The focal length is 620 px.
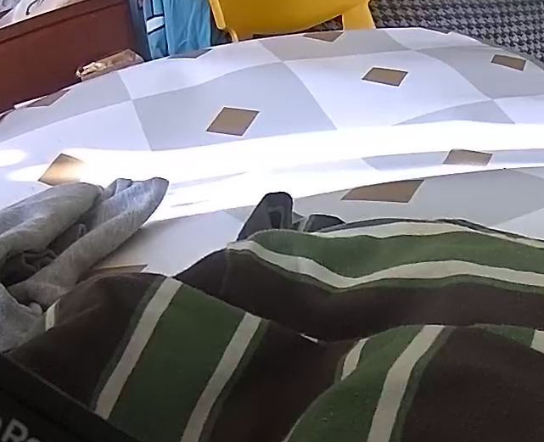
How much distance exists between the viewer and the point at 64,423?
7.6 centimetres

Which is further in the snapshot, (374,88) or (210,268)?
(374,88)

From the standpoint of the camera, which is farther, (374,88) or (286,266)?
(374,88)

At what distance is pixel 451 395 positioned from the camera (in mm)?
145

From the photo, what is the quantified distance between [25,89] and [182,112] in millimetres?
345

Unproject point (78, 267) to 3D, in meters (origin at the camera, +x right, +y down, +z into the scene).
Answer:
(-0.114, 0.023, 0.360)

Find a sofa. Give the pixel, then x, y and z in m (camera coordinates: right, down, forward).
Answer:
(536, 0), at (0.533, -0.505, 1.231)

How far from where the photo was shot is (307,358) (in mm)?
191

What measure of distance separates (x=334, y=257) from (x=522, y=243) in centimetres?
6.5

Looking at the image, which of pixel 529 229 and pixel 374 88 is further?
pixel 374 88

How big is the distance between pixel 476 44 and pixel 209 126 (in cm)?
40.8

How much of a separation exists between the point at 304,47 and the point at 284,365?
0.685 meters

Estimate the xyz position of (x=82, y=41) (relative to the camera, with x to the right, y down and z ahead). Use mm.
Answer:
(-300, -288, 937)

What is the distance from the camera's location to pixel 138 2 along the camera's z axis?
0.957m

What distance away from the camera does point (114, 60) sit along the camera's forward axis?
2.869 feet

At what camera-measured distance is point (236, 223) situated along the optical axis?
15.63 inches

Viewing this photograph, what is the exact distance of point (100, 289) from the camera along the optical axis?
19.3cm

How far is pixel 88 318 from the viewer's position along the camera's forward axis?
7.18 inches
